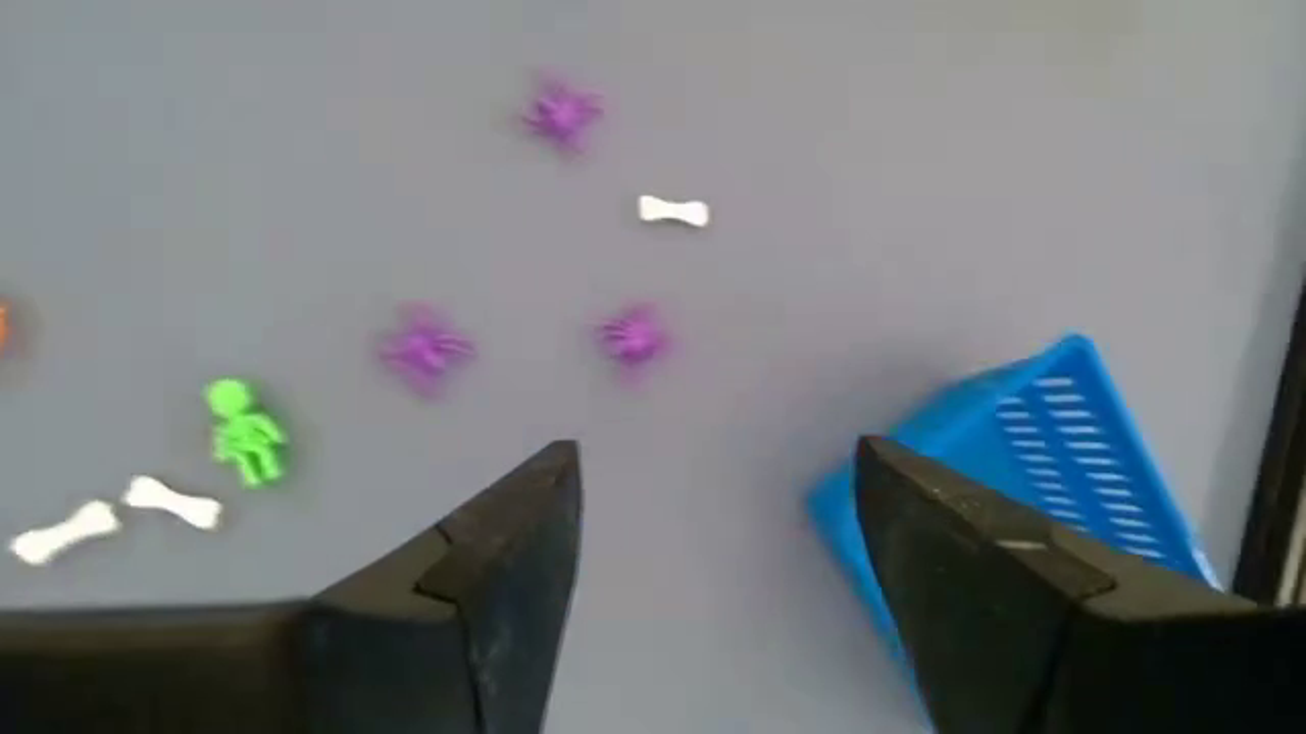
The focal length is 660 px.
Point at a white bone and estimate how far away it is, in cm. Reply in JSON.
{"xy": [670, 211], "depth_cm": 24.6}
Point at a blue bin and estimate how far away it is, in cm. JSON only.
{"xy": [1031, 459], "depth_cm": 27.3}
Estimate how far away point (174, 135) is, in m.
0.210
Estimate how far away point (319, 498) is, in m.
0.219
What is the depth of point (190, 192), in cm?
21.1
